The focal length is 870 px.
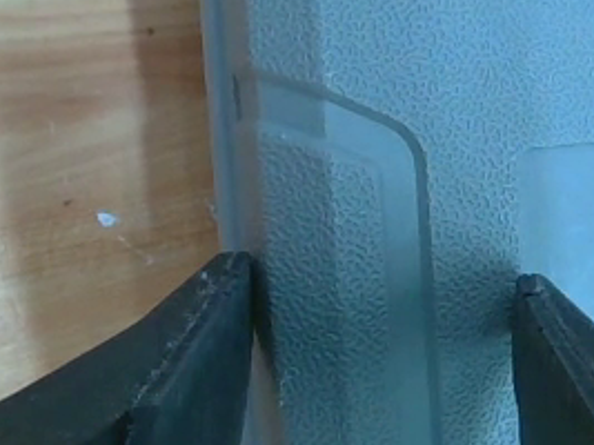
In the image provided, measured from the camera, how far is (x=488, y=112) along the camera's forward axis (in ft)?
0.468

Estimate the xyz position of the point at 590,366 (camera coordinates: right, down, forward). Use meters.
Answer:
(0.034, 0.016, 0.098)

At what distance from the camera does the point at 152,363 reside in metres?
0.101

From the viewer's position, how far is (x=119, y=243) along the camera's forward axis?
176mm

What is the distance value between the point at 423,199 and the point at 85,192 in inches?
2.74

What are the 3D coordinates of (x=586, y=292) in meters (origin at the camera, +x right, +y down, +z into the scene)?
(0.051, 0.012, 0.151)

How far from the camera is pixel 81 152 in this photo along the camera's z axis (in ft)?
0.567

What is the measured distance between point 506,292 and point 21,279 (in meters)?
0.091

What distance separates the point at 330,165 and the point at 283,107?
12mm

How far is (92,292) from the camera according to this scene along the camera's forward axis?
0.576 ft

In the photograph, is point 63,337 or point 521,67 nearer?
point 521,67

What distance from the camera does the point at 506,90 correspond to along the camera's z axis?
0.143 m

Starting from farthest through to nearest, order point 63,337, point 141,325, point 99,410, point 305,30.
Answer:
point 63,337, point 305,30, point 141,325, point 99,410

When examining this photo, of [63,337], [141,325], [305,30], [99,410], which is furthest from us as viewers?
[63,337]

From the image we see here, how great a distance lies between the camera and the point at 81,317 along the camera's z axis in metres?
0.175

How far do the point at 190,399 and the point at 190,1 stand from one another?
0.326 feet

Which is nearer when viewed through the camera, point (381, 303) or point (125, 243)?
point (381, 303)

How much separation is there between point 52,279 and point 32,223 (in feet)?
0.037

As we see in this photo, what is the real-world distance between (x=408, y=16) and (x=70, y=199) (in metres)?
0.076

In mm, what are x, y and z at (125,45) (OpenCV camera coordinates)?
(-33, -35, 173)

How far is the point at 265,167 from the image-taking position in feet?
0.449

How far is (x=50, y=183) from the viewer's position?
0.172 meters
